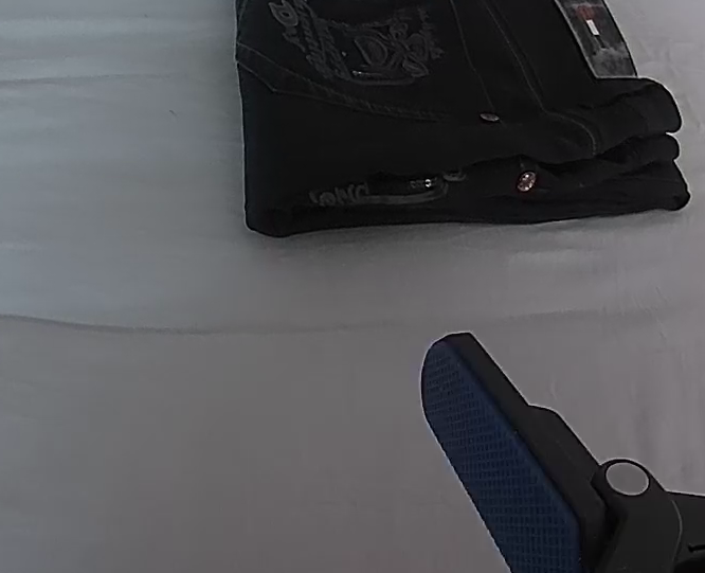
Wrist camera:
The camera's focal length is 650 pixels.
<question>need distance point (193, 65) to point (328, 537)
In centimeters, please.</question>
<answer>I get 28.8 centimeters.</answer>
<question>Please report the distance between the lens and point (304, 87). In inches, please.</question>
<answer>Close to 12.5 inches.</answer>
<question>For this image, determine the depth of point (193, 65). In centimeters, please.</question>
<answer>Depth: 38.0 centimeters.</answer>
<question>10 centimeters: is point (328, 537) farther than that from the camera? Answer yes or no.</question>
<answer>yes</answer>
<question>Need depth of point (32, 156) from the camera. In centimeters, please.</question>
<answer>Around 31.4 centimeters.</answer>
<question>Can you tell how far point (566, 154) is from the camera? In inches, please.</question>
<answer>Roughly 13.5 inches.</answer>
